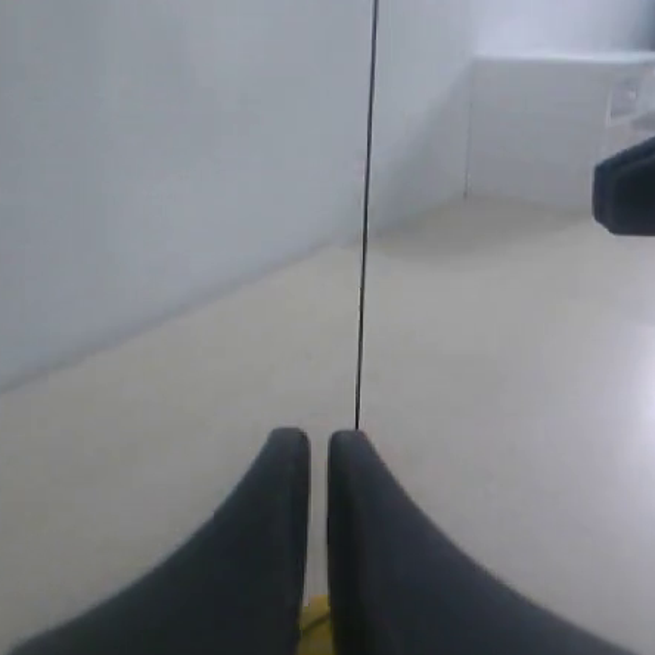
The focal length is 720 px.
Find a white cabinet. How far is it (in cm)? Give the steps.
Location: (553, 126)
Endpoints: (565, 207), (574, 54)
Apparent span = √((574 - 565)² + (207 - 54)²) = 153 px
Real span ≈ 22.8 cm
Depth = focal length · real span / apparent span = 720 · 22.8 / 153 = 107.3 cm
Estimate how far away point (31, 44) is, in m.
0.572
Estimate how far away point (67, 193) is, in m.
0.646
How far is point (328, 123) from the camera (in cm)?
91.0
